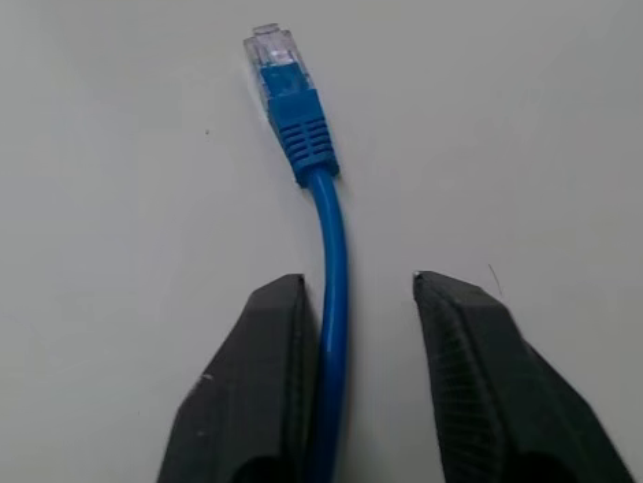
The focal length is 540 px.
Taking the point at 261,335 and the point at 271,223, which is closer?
the point at 261,335

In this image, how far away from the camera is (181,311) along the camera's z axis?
10.0 cm

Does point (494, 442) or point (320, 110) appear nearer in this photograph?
point (494, 442)

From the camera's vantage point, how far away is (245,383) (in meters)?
0.067

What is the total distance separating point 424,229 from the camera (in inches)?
4.48

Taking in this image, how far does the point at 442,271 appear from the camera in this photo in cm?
10.9

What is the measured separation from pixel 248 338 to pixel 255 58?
0.256ft

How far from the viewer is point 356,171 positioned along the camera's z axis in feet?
0.397

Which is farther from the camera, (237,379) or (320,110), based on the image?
(320,110)

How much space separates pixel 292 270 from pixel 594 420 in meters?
0.059

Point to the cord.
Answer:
(333,270)

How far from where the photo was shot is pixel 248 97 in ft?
0.425

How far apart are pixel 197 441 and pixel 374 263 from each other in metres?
0.056

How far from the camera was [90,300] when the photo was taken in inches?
3.99

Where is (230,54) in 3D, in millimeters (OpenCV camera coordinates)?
(-23, -48, 136)

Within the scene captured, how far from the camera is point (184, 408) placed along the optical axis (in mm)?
66

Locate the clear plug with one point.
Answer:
[272,58]

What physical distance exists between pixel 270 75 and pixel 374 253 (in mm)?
48

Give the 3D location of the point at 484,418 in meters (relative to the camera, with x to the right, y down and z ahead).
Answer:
(0.019, 0.021, 0.065)
